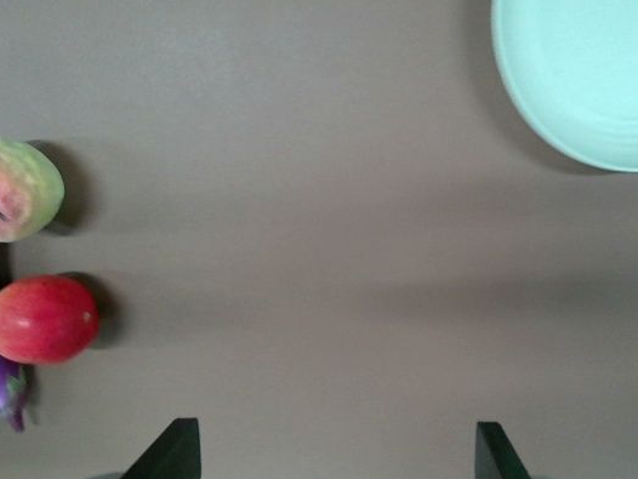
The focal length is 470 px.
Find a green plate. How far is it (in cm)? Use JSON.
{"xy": [630, 64], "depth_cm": 34.3}
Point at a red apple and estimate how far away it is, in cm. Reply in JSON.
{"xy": [43, 317], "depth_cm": 38.0}
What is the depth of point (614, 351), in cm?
41.3
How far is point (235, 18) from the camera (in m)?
0.357
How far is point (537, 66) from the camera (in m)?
0.341
